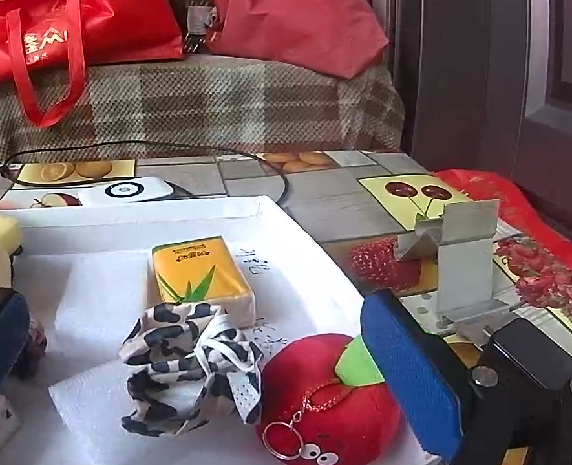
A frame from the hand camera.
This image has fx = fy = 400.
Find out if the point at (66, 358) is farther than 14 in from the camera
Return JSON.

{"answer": false}

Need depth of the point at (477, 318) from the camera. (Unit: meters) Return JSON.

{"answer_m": 0.253}

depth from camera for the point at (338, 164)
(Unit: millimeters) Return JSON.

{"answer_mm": 518}

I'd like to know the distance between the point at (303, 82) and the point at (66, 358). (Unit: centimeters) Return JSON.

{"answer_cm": 52.0}

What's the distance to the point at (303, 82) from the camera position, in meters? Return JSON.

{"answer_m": 0.586}

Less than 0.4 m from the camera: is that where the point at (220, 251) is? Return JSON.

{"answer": true}

